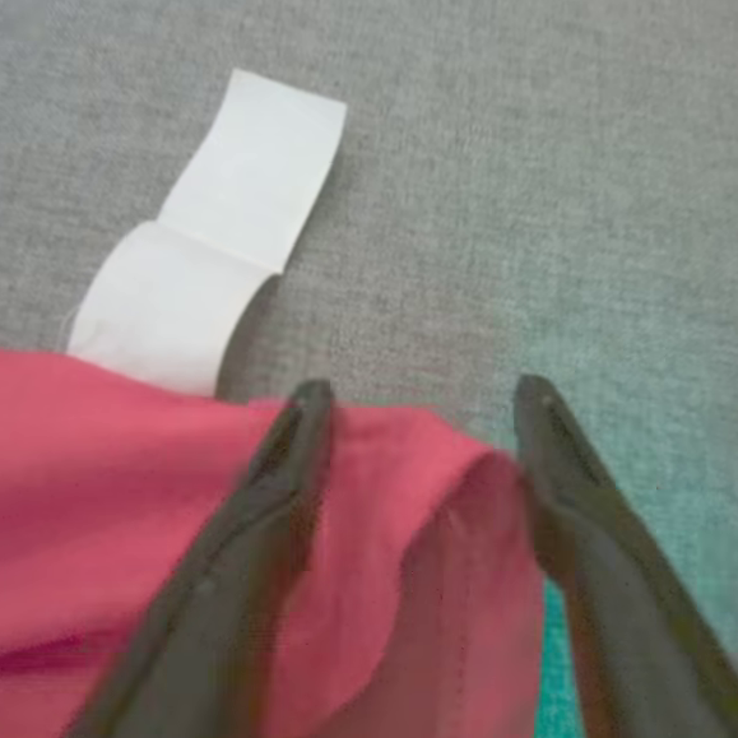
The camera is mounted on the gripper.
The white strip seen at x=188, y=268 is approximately 1.0 in in width.
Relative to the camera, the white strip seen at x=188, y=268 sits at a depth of 4.2 in.
